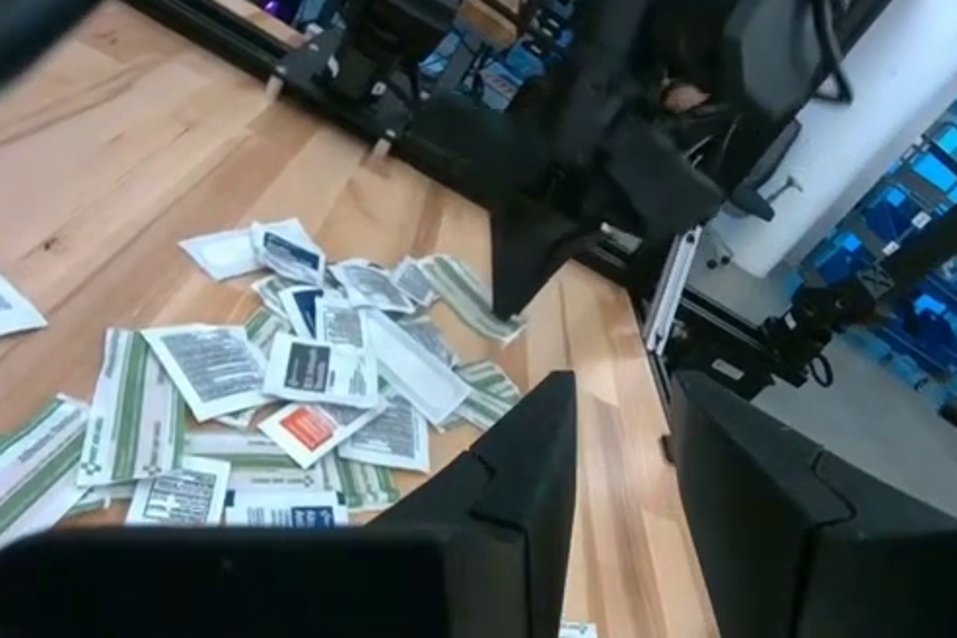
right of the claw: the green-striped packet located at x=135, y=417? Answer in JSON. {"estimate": false}
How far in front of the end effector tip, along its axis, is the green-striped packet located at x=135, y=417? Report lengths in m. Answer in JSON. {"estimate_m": 0.129}
